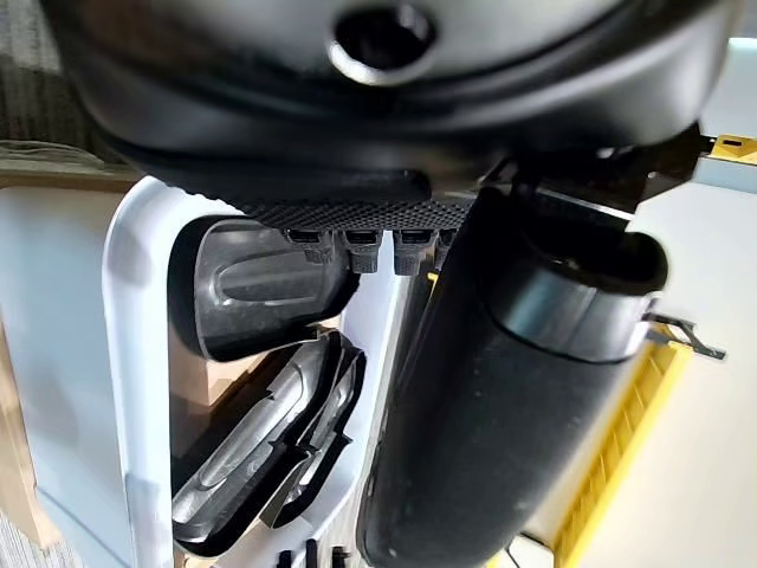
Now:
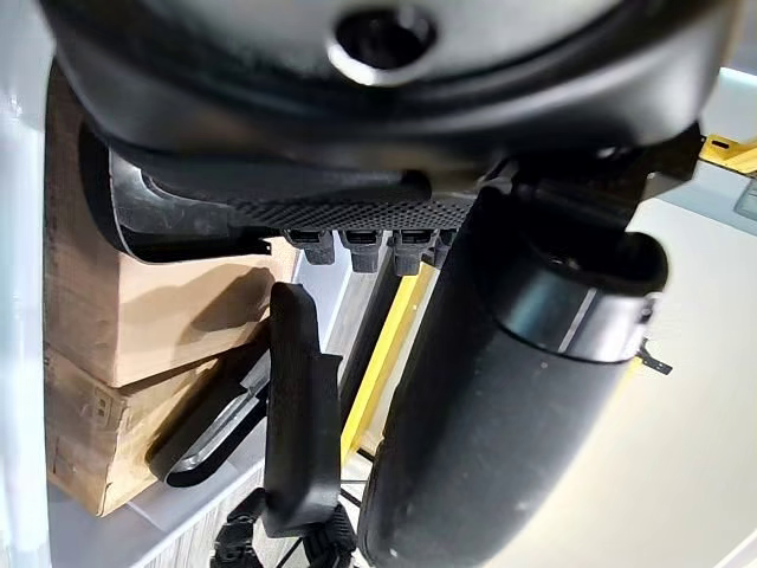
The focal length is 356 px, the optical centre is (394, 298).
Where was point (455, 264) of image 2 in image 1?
on the gripper
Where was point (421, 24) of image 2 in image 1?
on the gripper
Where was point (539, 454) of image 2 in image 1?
on the gripper
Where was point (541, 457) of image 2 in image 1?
on the gripper
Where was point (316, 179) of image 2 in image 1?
on the gripper
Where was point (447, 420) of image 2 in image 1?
on the gripper
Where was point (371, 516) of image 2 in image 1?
on the gripper
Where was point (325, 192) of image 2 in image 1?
on the gripper
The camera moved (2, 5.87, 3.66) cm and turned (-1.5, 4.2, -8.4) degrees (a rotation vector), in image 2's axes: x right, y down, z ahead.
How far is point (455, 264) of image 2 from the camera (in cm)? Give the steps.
Match in image 1: it moves with the camera, so can't triangulate
Depth by eye: about 6.9 cm
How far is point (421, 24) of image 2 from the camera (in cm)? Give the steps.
Match in image 1: it moves with the camera, so can't triangulate
Depth by eye: about 4.2 cm
